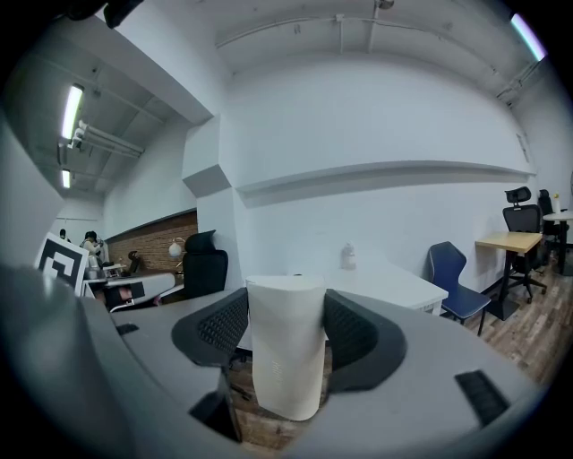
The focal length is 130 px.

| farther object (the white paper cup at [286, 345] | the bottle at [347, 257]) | The bottle |
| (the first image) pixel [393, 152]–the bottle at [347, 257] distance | 809 millimeters |
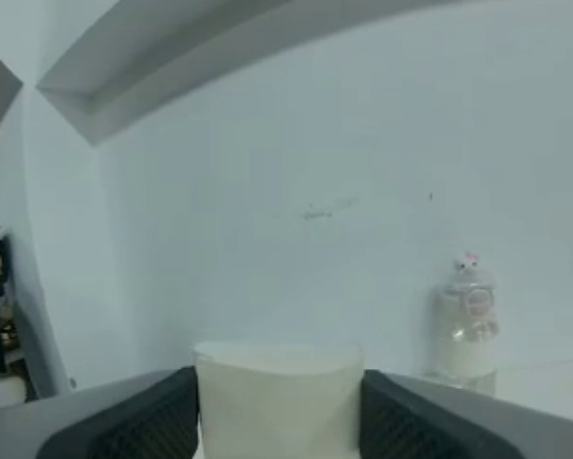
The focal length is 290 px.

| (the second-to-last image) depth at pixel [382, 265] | 876 millimeters |
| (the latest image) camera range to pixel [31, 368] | 649 millimeters |
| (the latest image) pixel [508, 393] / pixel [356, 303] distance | 278 millimeters |
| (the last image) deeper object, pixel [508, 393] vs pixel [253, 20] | Pixel [253, 20] |
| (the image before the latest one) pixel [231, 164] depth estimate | 969 millimeters |
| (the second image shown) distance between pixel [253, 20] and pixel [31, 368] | 1094 millimeters |
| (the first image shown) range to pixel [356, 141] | 777 millimeters |
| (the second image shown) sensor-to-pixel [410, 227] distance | 397 millimeters |
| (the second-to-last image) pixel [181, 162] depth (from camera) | 1206 millimeters |
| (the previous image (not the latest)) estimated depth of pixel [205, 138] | 870 millimeters |
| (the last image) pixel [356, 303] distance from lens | 442 millimeters |
